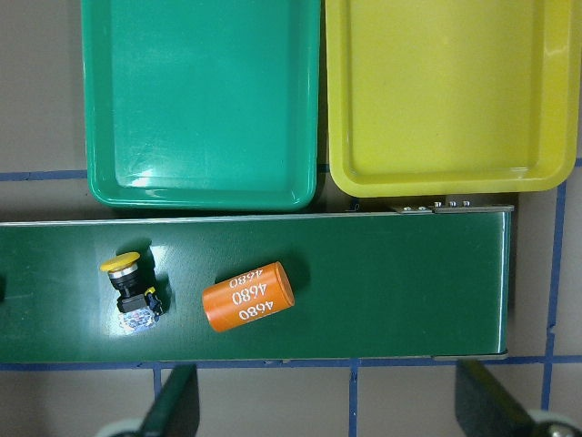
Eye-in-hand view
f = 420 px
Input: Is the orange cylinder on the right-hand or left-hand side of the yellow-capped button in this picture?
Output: right
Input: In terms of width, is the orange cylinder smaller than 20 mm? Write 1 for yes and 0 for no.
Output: 0
